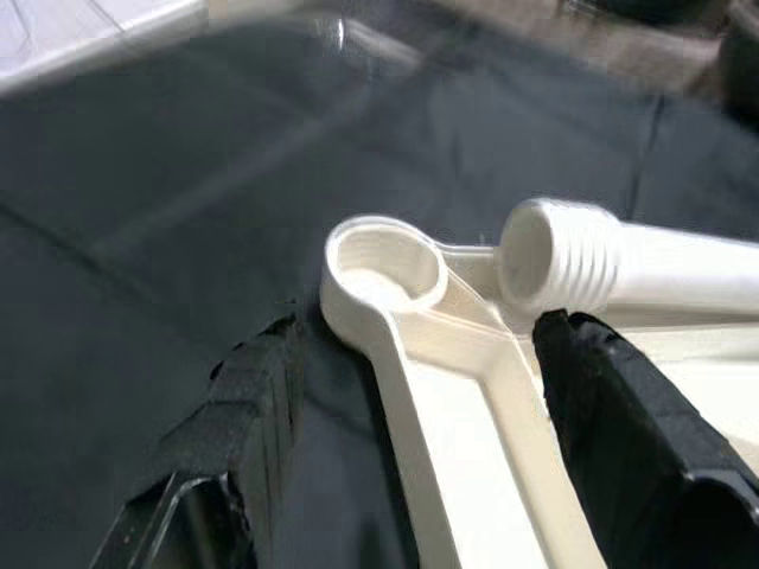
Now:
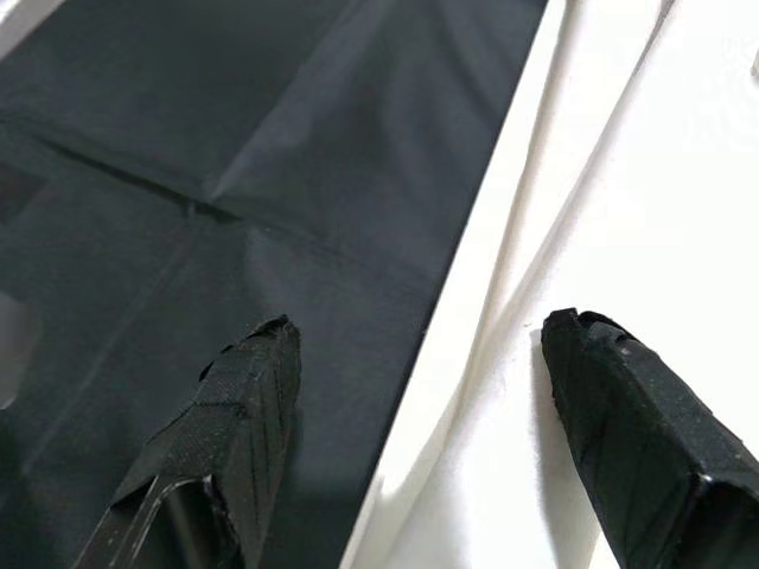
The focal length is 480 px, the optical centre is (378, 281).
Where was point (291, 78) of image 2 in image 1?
[212, 186]
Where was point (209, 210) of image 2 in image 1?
[100, 263]
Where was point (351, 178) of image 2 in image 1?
[237, 268]
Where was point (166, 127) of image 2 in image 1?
[88, 193]
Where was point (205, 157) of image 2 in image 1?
[114, 223]
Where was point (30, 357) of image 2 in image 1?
out of view
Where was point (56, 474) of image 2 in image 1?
out of view
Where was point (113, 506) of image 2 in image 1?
on the gripper
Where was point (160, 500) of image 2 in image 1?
on the gripper
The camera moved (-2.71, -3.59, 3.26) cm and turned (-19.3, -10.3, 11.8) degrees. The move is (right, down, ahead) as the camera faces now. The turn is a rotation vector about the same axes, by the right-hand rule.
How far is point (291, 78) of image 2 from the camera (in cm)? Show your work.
Match in image 1: (212, 186)
Lens distortion: small
With the camera's turn undone = (212, 186) rotated by (19.3, 10.3, -11.8) degrees = (256, 42)
Disparity in y = 42 - 78 = -36 px
Pixels from centre = 42 - 281 = -239 px
Depth = (focal length × move down - pixels from centre × move ahead) / disparity = (480 × (-3.59) - (-239) × 3.26) / (-36) = (-1723.2 - (-779.14)) / (-36) = -944.06 / (-36) = 26.2 cm
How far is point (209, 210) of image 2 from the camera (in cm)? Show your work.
Match in image 1: (100, 263)
Lens distortion: small
With the camera's turn undone = (100, 263) rotated by (19.3, 10.3, -11.8) degrees = (181, 151)
Disparity in y = 151 - 210 = -59 px
Pixels from centre = 151 - 281 = -130 px
Depth = (focal length × move down - pixels from centre × move ahead) / disparity = (480 × (-3.59) - (-130) × 3.26) / (-59) = (-1723.2 - (-423.8)) / (-59) = -1299.4 / (-59) = 22.0 cm
